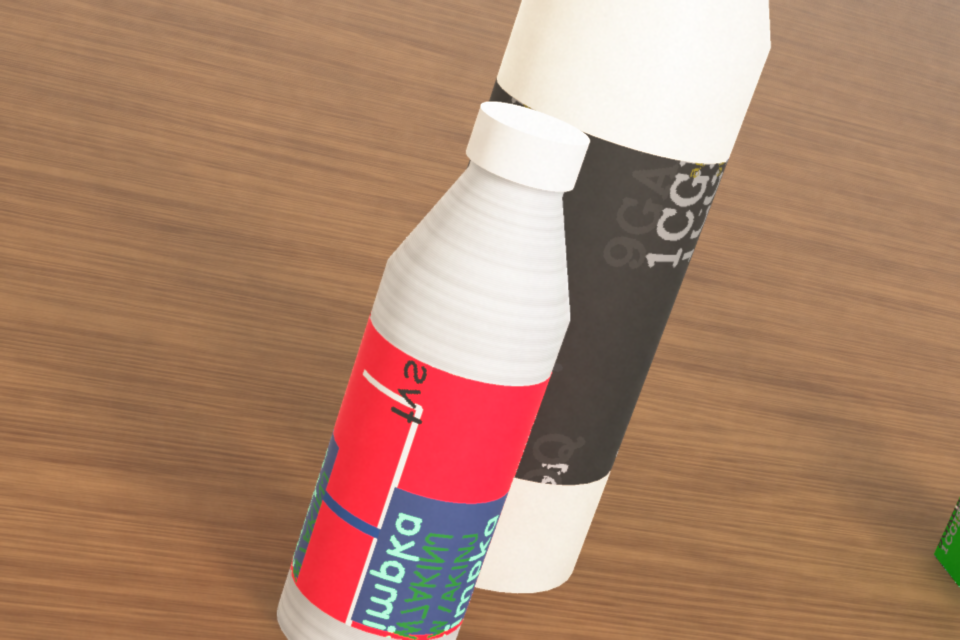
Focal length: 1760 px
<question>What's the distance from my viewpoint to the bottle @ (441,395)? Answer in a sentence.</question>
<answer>Along the camera's viewing axis, the bottle @ (441,395) is 458 millimeters out.</answer>
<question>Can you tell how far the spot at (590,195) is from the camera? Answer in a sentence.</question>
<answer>Looking through the camera, the spot at (590,195) is about 515 millimeters away.</answer>
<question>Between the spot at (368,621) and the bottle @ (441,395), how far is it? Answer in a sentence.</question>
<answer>The real-world distance between the bottle @ (441,395) and the spot at (368,621) is approximately 70 millimeters.</answer>
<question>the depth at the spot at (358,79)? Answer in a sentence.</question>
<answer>The camera is separated from the spot at (358,79) by 1171 millimeters.</answer>
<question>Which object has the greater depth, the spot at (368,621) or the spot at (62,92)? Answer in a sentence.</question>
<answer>Of the spot at (368,621) and the spot at (62,92), the one with the larger depth is the spot at (62,92).</answer>
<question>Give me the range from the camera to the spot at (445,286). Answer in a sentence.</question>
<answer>The spot at (445,286) sits 452 millimeters from the camera.</answer>
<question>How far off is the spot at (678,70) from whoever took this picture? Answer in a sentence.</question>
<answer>The spot at (678,70) sits 503 millimeters from the camera.</answer>
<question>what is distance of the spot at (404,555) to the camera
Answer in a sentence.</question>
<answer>Measured from the camera, the spot at (404,555) is 473 millimeters away.</answer>
